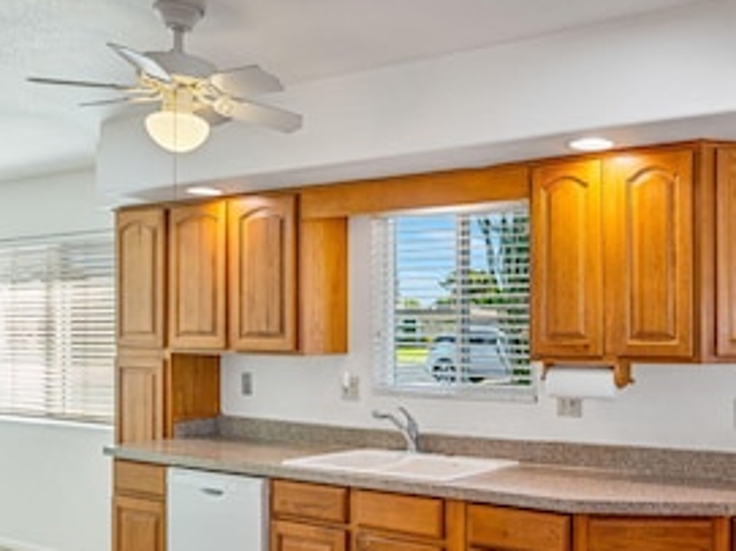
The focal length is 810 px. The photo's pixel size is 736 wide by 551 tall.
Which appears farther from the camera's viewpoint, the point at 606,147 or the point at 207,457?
the point at 207,457

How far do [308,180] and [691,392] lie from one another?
1.97 metres

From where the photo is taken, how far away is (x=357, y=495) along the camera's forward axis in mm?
3278

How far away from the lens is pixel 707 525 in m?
2.46

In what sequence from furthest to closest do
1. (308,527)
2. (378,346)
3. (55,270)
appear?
1. (55,270)
2. (378,346)
3. (308,527)

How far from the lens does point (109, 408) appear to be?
5.61 m

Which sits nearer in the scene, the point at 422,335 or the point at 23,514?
the point at 422,335

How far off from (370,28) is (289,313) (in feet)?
5.17

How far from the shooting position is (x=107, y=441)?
5578 mm

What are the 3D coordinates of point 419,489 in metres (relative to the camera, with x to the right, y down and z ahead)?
(0.20, 0.81, 3.06)

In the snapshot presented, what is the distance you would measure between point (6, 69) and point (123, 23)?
88 centimetres

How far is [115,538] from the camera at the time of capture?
14.4 ft

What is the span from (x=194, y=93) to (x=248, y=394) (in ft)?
7.24

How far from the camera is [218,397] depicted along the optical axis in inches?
189

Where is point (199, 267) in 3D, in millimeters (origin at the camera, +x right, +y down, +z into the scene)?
(-805, -29, 4437)

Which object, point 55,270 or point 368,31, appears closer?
point 368,31

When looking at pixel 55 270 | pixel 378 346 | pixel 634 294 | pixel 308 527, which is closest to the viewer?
pixel 634 294

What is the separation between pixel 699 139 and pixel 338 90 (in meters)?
1.53

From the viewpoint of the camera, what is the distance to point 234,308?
14.0 feet

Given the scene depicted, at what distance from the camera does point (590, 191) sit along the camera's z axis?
117 inches

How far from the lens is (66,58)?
3531 mm

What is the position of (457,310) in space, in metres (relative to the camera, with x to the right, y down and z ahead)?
(0.43, 0.17, 3.81)

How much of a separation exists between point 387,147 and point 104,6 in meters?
1.04
